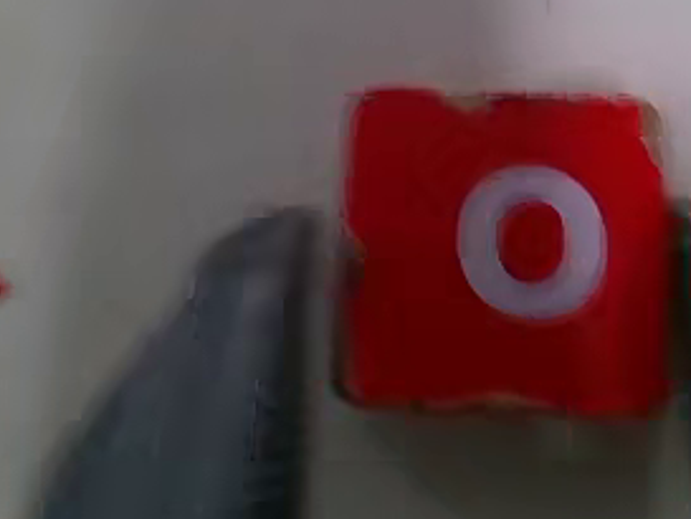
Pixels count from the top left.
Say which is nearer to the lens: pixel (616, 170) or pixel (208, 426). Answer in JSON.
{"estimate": "pixel (208, 426)"}
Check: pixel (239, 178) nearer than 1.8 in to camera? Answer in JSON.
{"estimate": false}
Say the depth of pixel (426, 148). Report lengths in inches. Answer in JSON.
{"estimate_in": 4.1}
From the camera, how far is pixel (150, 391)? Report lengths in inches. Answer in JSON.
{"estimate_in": 2.9}
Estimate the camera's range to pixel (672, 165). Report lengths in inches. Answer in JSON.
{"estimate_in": 4.0}
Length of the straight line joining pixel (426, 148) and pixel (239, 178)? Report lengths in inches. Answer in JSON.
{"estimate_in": 0.8}
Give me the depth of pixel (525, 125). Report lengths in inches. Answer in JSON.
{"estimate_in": 4.0}
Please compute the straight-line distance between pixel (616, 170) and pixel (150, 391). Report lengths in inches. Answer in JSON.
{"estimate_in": 2.1}
